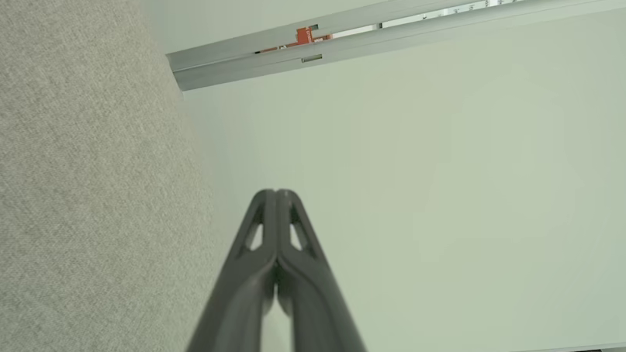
### Let me check the distance from the spot at pixel <142, 237> to the spot at pixel <578, 173>. Report lengths in cm.
approximately 80.7 cm

### Tell me which of the spot at pixel <259, 258> and the spot at pixel <29, 243> sits nearer to the lens.
the spot at pixel <259, 258>

### how far away is the spot at pixel <47, 263> from the camera in this shot
Report lengths in cm.
approximately 16.1 cm

### Work out how far the spot at pixel <25, 201> is from the camera's viewpoint. Report lengths in cm.
approximately 15.3 cm

### Estimate the true distance between the spot at pixel <47, 263> and the spot at pixel <566, 88>. Report lengths in cm.
approximately 76.9 cm

